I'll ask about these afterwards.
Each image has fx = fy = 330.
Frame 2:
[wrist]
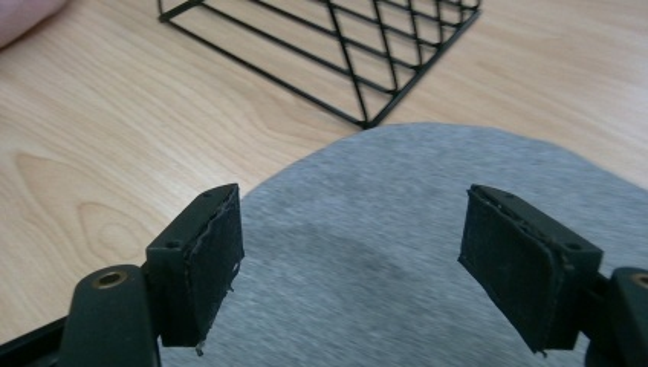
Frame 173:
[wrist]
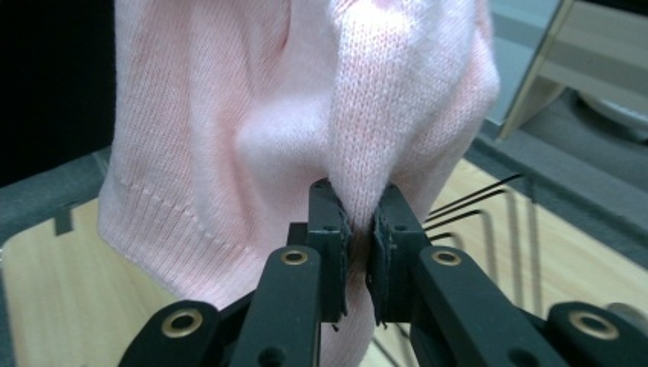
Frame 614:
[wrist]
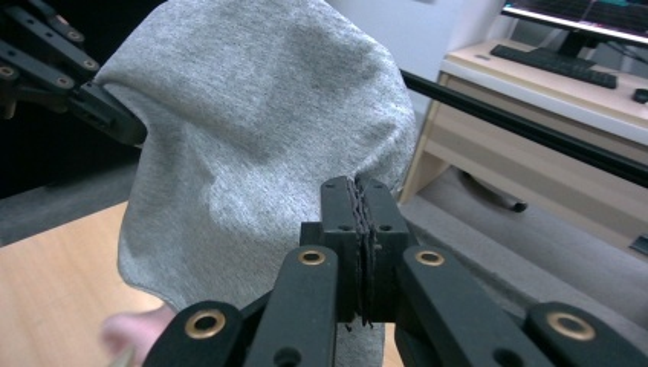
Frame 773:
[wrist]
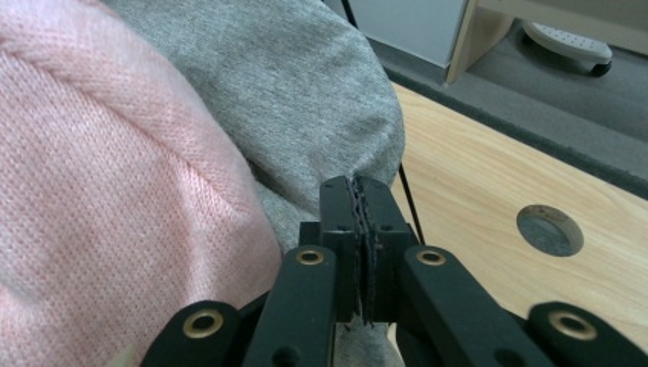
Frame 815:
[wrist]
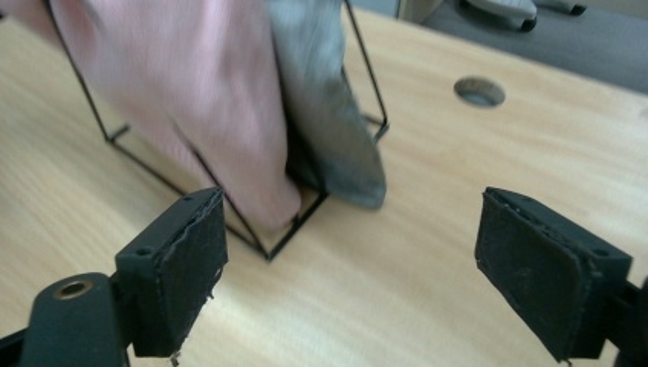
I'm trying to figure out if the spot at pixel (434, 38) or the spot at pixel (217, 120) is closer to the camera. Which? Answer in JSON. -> {"result": "spot at pixel (217, 120)"}
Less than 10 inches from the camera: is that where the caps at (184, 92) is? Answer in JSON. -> {"result": true}
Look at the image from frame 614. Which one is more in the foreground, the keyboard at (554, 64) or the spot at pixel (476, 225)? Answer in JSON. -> {"result": "keyboard at (554, 64)"}
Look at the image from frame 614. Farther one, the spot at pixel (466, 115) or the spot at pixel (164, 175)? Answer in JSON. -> {"result": "spot at pixel (466, 115)"}
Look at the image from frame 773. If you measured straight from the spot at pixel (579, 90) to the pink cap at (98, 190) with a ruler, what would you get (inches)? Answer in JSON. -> {"result_in": 66.6}
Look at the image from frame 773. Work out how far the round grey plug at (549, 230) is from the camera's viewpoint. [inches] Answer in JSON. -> {"result_in": 10.9}
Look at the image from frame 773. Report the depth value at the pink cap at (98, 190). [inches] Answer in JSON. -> {"result_in": 3.3}
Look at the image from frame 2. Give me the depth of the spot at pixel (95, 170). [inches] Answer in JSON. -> {"result_in": 6.9}
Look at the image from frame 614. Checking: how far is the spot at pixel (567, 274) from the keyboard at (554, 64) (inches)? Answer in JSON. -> {"result_in": 34.0}
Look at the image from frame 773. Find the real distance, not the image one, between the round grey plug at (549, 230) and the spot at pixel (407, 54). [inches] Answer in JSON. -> {"result_in": 51.2}
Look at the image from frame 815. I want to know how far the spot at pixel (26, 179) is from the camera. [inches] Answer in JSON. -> {"result_in": 10.4}
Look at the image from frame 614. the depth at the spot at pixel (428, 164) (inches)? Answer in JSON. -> {"result_in": 64.3}
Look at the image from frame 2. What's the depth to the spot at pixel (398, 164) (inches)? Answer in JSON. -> {"result_in": 6.8}
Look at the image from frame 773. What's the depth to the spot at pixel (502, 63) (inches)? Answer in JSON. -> {"result_in": 57.8}
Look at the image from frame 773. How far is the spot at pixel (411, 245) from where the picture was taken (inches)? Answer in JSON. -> {"result_in": 3.1}
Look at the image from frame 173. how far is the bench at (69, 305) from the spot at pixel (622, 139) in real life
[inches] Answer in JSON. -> {"result_in": 76.7}
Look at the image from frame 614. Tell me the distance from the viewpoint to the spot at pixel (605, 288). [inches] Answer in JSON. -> {"result_in": 53.5}
